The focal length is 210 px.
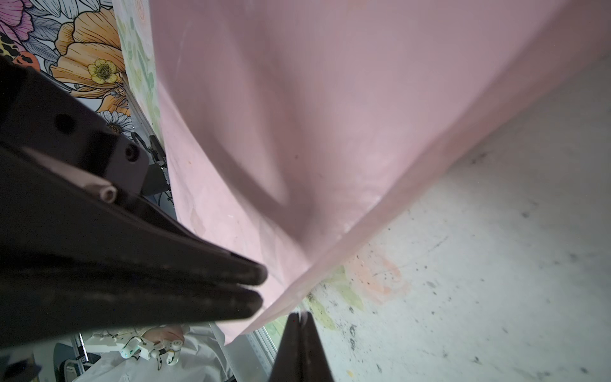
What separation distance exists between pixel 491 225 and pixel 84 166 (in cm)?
17.9

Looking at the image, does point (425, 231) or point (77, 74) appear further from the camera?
point (77, 74)

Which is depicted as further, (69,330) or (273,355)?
(273,355)

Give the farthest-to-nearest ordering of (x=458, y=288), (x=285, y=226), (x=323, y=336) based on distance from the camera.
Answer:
(x=323, y=336), (x=458, y=288), (x=285, y=226)

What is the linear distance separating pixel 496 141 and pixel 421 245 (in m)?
0.06

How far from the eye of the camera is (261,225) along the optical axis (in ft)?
0.28

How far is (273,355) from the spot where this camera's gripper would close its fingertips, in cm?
34.3

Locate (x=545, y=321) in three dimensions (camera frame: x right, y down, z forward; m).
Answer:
(0.107, 0.048, 0.093)

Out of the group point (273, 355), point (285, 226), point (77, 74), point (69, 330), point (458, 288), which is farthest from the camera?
point (77, 74)

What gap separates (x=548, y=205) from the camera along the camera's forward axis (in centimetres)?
8.2

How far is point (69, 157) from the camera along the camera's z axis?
0.09 metres

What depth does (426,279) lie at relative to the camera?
12.7 cm

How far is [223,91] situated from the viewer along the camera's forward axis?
2.75 inches

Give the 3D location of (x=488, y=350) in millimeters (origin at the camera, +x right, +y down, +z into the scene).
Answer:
(101, 74, 114)

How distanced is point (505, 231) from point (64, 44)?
79.4cm

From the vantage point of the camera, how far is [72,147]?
8.7cm

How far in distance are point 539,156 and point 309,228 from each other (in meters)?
0.09

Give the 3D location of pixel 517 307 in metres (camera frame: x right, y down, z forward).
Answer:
(0.101, 0.045, 0.098)

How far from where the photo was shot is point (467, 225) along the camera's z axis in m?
0.10

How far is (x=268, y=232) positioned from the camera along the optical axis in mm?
82

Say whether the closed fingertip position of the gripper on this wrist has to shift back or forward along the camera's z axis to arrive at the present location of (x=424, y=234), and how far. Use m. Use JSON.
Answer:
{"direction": "forward", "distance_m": 0.025}

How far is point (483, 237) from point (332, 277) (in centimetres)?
11.6

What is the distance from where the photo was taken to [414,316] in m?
0.14

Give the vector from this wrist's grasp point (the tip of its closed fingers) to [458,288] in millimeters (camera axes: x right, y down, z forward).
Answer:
(87, -7, 21)

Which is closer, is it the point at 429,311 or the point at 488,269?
the point at 488,269

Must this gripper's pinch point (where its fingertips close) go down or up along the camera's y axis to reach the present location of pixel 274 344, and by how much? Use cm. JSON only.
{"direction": "down", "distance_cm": 16.9}

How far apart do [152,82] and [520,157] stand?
50.8 cm
